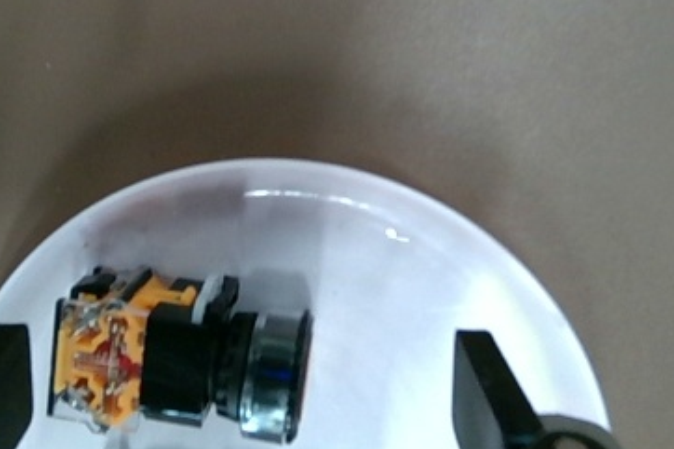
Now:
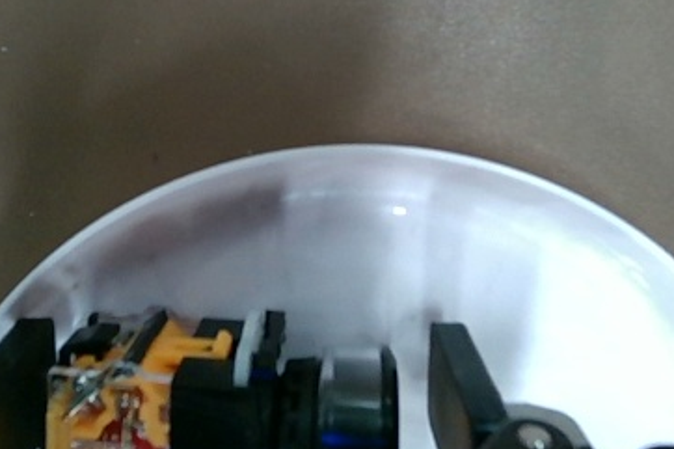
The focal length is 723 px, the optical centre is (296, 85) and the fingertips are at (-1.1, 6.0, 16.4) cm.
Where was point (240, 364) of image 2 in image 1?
[197, 309]
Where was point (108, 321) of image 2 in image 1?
[108, 272]
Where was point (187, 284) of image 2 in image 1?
[169, 251]
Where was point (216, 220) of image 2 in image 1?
[195, 206]
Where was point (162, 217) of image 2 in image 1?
[154, 199]
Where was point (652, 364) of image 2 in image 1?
[508, 339]
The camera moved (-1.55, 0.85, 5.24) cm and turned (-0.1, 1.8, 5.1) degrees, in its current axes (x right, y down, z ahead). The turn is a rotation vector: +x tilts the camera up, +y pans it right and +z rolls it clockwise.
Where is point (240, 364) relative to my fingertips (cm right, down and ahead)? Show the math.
Match in image 1: (197, 309)
Lens distortion: small
Without the rotation = (197, 309) rotated by (0.1, -1.8, -5.1) degrees = (194, 318)
Parallax in x = 194 − 240 = -46 px
Pixels from centre = 194 − 296 = -102 px
Depth = (focal length × move right − pixels from centre × move ahead) / parallax = (723 × (-1.55) − (-102) × 5.24) / (-46) = (-1120.65 − (-534.48)) / (-46) = -586.17 / (-46) = 12.7 cm
Right of the camera = (x − centre x) × depth / focal length = (240 − 296) × 12.7 / 723 = -1.0 cm
Down from the camera = (y − centre y) × depth / focal length = (364 − 85) × 12.7 / 723 = 4.9 cm
From the fingertips = (right, down, depth) − fingertips = (-1.0, 4.9, 12.7) − (-1.1, 6.0, 16.4) = (0.1, -1.1, -3.7) cm
Would closing now pinch that exact spot? maybe
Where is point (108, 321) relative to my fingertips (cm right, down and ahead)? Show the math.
Match in image 1: (108, 272)
Lens distortion: small
Without the rotation = (108, 272) rotated by (0.1, -1.8, -5.1) degrees = (101, 289)
Parallax in y = 289 − 321 = -32 px
Pixels from centre = 289 − 85 = 204 px
Depth = (focal length × move down − pixels from centre × move ahead) / parallax = (723 × 0.85 − 204 × 5.24) / (-32) = (614.55 − 1068.96) / (-32) = -454.41 / (-32) = 14.2 cm
Right of the camera = (x − centre x) × depth / focal length = (108 − 296) × 14.2 / 723 = -3.7 cm
Down from the camera = (y − centre y) × depth / focal length = (321 − 85) × 14.2 / 723 = 4.6 cm
From the fingertips = (right, down, depth) − fingertips = (-3.7, 4.6, 14.2) − (-1.1, 6.0, 16.4) = (-2.6, -1.4, -2.2) cm
Would closing now pinch that exact spot? maybe
